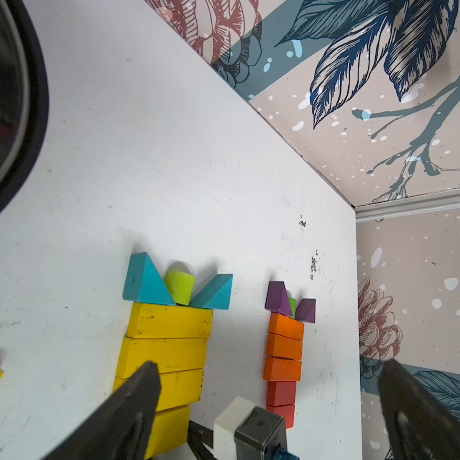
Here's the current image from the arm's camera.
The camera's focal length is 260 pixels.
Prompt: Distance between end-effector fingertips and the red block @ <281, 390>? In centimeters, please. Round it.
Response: about 36 centimeters

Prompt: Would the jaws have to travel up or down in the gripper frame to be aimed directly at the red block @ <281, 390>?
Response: down

